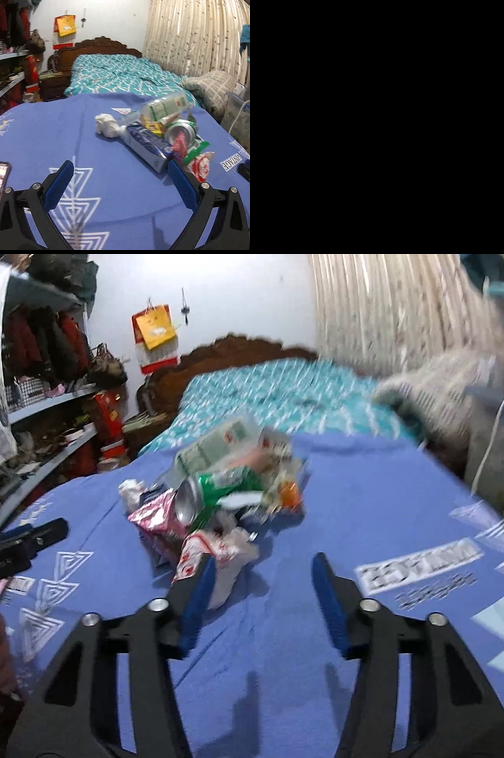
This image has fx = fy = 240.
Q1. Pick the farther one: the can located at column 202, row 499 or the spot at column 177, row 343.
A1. As for the can located at column 202, row 499 and the spot at column 177, row 343, the farther away is the spot at column 177, row 343.

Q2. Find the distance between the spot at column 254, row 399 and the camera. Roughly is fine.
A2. The depth at the spot at column 254, row 399 is 134 cm.

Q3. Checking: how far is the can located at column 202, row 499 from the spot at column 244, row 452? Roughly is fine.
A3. The direct distance between the can located at column 202, row 499 and the spot at column 244, row 452 works out to 10 cm.

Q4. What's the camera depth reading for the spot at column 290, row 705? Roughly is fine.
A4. The distance between the camera and the spot at column 290, row 705 comes out to 12 cm.

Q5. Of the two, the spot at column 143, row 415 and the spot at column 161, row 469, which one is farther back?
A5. Comparing the spot at column 143, row 415 with the spot at column 161, row 469, the object at greater depth is the spot at column 143, row 415.

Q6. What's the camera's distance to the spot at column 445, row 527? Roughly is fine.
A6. The z-distance from the camera to the spot at column 445, row 527 is 24 cm.

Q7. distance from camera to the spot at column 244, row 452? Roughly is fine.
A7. Along the camera's viewing axis, the spot at column 244, row 452 is 31 cm out.

